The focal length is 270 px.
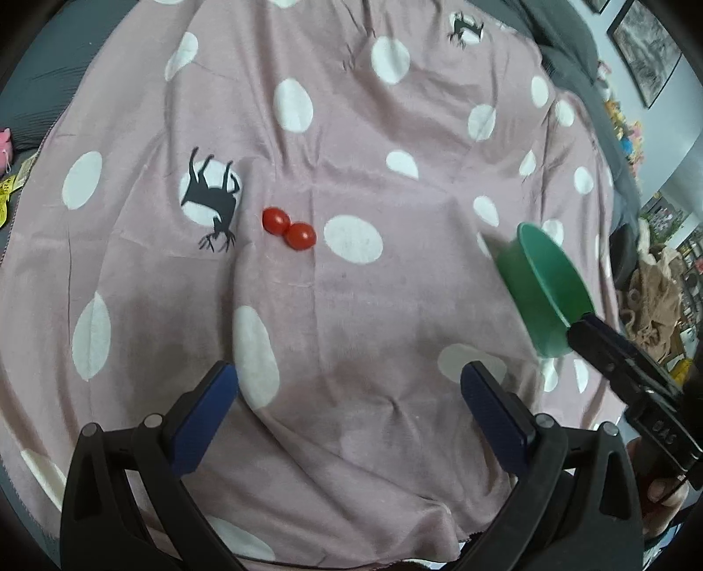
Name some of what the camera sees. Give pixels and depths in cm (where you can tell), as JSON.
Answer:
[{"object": "bowl", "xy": [545, 286]}, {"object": "pink spotted cloth", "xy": [352, 308], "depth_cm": 24.0}]

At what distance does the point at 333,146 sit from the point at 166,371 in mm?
308

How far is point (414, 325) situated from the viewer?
0.252m

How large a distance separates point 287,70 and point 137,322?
0.315 metres

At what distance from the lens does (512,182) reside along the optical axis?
486mm

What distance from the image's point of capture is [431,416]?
17.7cm

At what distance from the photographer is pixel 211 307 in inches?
7.51

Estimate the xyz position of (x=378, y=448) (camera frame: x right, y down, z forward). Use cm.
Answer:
(1.8, 10.8, 15.7)

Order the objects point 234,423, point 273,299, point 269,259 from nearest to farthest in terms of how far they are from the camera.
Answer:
point 234,423 → point 273,299 → point 269,259

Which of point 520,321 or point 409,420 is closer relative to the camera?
point 409,420

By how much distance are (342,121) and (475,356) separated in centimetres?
33.5

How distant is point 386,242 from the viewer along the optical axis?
31.0cm

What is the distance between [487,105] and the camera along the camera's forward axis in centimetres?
34.1

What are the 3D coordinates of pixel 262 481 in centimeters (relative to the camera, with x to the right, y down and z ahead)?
(-5.7, 12.3, 13.1)

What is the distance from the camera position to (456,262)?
1.051 feet

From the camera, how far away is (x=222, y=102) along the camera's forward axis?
0.712 ft

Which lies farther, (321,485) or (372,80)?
(372,80)

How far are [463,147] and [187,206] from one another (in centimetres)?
43.6
